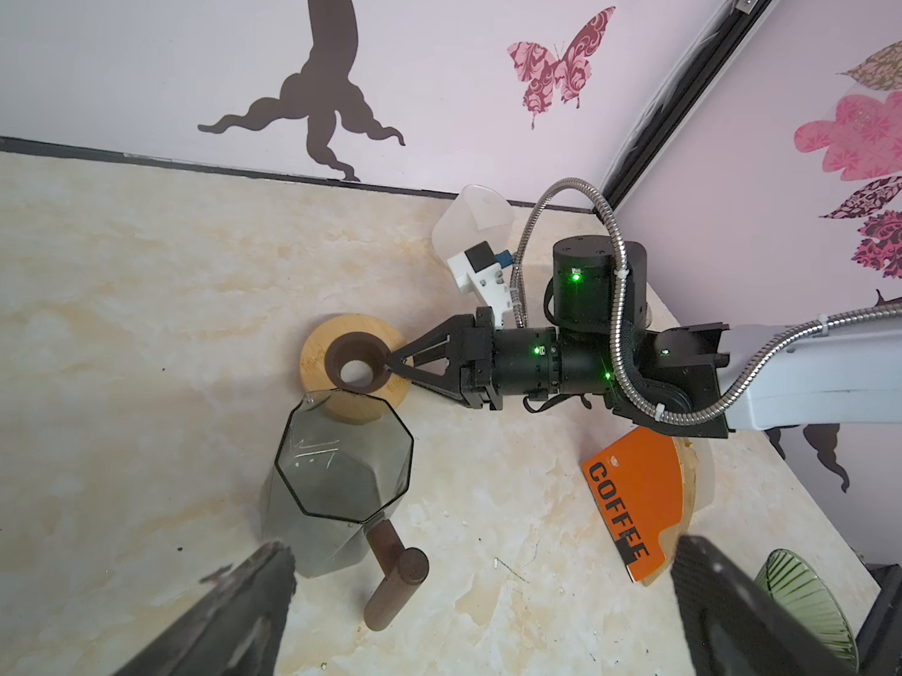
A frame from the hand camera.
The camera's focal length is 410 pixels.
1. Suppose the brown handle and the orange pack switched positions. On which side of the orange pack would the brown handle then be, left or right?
Right
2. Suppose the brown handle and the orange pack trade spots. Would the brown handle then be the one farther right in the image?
Yes
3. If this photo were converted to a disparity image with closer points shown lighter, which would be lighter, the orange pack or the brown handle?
The brown handle
